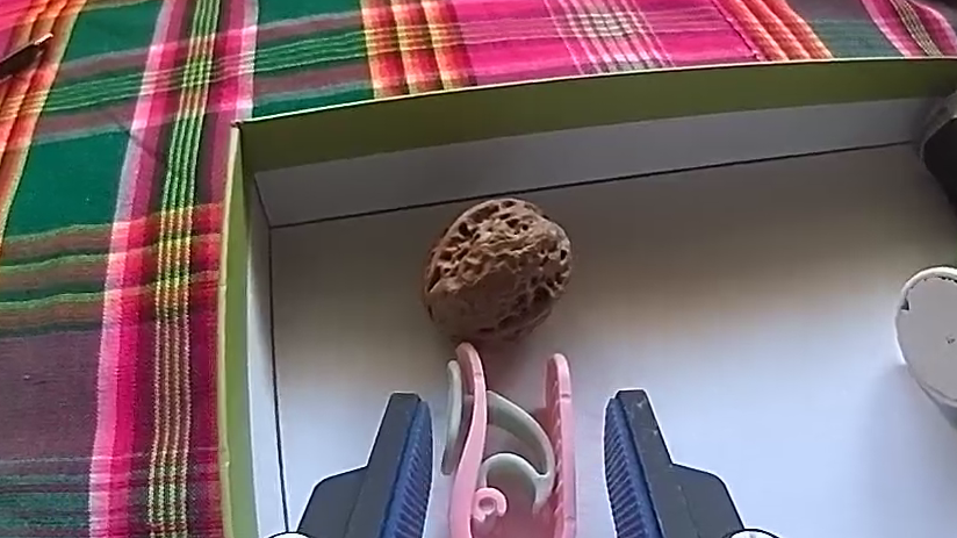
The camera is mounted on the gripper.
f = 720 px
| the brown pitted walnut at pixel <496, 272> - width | 3 cm |
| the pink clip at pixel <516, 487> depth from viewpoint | 12 cm |
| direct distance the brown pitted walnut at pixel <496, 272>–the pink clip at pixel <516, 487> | 4 cm |
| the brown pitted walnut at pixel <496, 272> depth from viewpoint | 13 cm |
